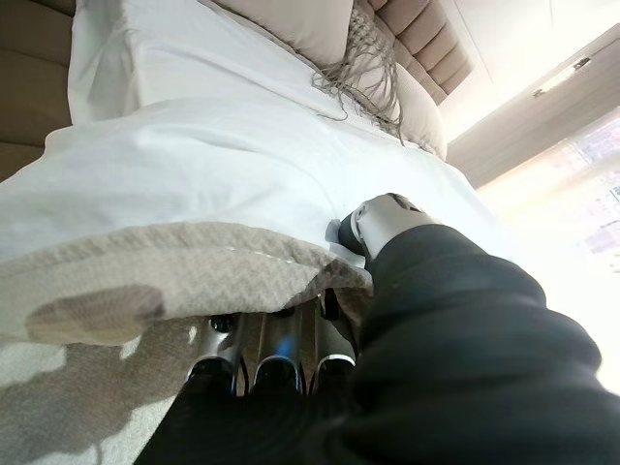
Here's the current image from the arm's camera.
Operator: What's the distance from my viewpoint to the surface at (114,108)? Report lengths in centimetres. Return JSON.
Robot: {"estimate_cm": 34.3}
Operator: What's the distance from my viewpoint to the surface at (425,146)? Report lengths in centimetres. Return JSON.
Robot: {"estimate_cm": 127.9}
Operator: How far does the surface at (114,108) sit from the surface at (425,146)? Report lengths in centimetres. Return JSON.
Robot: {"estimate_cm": 122.7}
